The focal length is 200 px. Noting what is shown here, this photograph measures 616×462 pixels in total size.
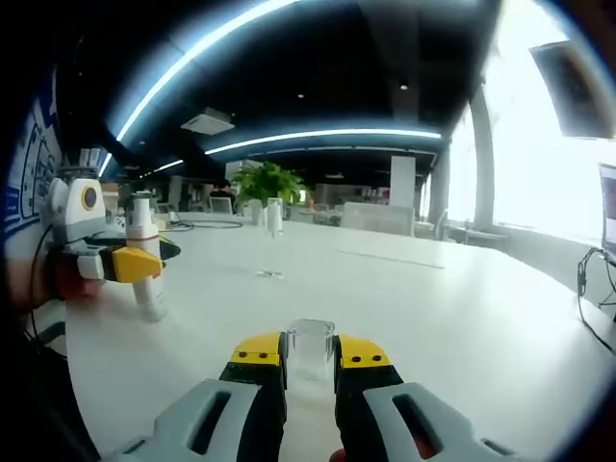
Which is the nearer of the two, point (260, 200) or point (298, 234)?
point (298, 234)

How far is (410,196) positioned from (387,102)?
281.3 cm

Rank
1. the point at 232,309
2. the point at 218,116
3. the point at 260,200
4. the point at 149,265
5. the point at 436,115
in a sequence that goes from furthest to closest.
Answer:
1. the point at 218,116
2. the point at 436,115
3. the point at 260,200
4. the point at 232,309
5. the point at 149,265

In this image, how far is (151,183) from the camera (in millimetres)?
4208

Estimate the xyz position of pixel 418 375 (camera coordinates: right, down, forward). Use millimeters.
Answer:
(78, 106, 117)

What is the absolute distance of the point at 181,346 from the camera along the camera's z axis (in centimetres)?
12.4

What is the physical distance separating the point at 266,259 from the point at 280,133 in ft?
14.264

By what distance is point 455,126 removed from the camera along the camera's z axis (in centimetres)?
272.7

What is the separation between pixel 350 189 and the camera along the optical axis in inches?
209.79

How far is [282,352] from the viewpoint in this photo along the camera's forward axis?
0.282 feet

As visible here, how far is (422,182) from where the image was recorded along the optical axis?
5.051 m

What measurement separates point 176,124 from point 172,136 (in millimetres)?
597

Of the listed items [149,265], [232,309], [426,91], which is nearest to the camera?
[149,265]

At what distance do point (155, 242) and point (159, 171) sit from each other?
6.267 meters

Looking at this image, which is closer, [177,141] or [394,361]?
[394,361]

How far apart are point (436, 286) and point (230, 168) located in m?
5.800

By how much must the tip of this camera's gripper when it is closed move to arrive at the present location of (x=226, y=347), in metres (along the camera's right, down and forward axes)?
(-0.086, 0.035, 0.011)

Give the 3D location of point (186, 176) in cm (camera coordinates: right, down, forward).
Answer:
(-356.8, -167.5, 456.3)

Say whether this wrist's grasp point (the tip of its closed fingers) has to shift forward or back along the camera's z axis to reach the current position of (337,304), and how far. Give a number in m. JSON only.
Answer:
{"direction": "forward", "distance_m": 0.114}

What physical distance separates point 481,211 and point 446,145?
246.5cm

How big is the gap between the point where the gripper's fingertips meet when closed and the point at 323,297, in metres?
0.133

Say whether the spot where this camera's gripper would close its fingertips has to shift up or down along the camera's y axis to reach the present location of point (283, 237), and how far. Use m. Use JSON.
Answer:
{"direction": "up", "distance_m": 0.058}

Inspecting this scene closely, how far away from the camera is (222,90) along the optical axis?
2.417m

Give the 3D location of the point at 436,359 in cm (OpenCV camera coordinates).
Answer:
(10.4, 10.6, 13.2)

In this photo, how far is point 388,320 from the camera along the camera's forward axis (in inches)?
8.11

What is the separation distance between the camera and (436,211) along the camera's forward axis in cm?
411.8
